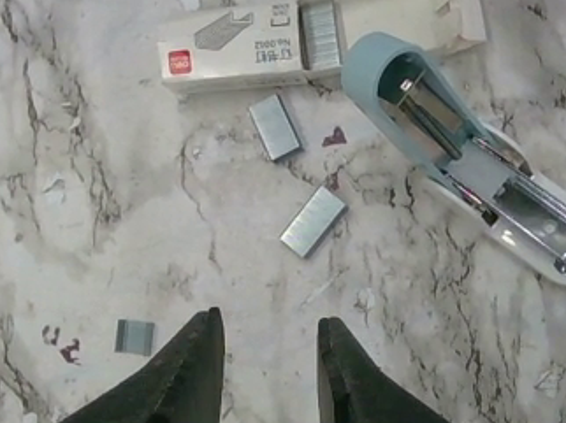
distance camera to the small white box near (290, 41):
25.0 cm
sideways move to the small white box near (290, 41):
Right by 0.5 cm
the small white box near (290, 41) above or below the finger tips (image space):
Above
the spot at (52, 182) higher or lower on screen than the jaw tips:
Higher
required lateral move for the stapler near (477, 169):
Right
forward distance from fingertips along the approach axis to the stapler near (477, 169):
8.5 cm
